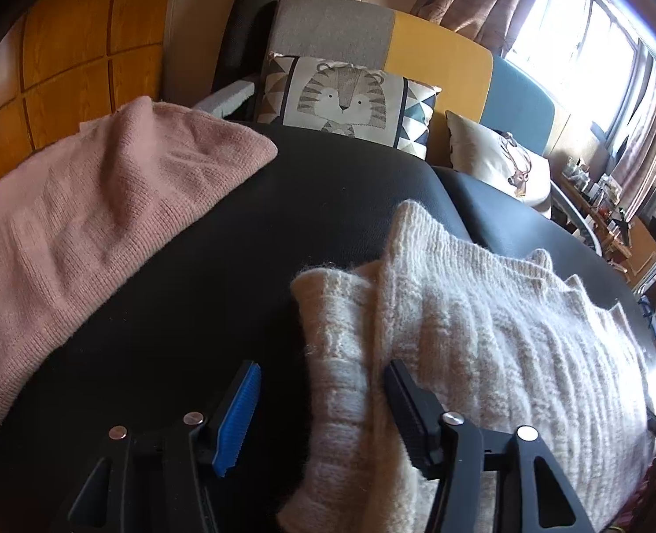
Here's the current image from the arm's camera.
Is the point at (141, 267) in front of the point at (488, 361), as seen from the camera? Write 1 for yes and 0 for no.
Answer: 0
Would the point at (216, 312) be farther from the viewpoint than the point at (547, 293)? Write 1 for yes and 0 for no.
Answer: 0
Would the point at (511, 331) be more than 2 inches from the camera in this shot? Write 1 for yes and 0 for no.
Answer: 1
